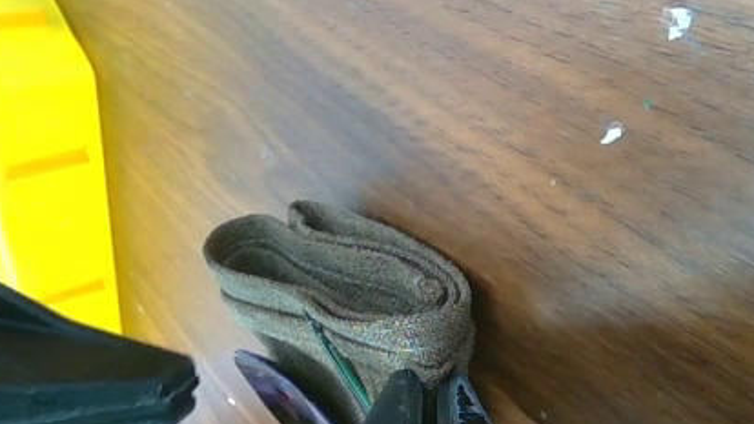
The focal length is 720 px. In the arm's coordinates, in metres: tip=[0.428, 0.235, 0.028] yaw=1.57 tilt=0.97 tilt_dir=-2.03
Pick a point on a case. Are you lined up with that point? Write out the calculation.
Case: pixel (363, 286)
Where the gripper would land, going straight down: (482, 364)
Offset right in the picture ≈ -0.024 m
Offset up in the picture ≈ 0.013 m
Picture right, in the arm's axes = (cos(yaw), sin(yaw)) = (cos(1.57), sin(1.57)) = (0.001, 1.000)
Picture up, in the arm's axes = (-sin(yaw), cos(yaw)) = (-1.000, 0.001)
Move = offset right · picture right + offset up · picture up = -0.024 · (0.001, 1.000) + 0.013 · (-1.000, 0.001) = (-0.013, -0.024) m
Target = tip + move = (0.428, 0.235) + (-0.013, -0.024) = (0.415, 0.211) m
Distance to move = √((-0.013)² + (-0.024)²) = 0.027 m
Lined up (within 0.02 m)? 0.027 ≥ 0.02, so no
